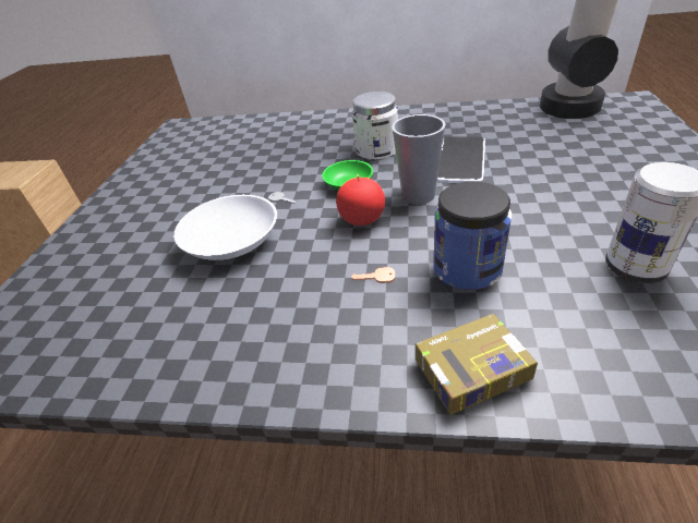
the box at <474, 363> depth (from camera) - 0.42 m
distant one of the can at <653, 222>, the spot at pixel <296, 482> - the spot at pixel <296, 482>
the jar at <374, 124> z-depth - 0.74 m
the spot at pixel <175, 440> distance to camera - 1.39 m
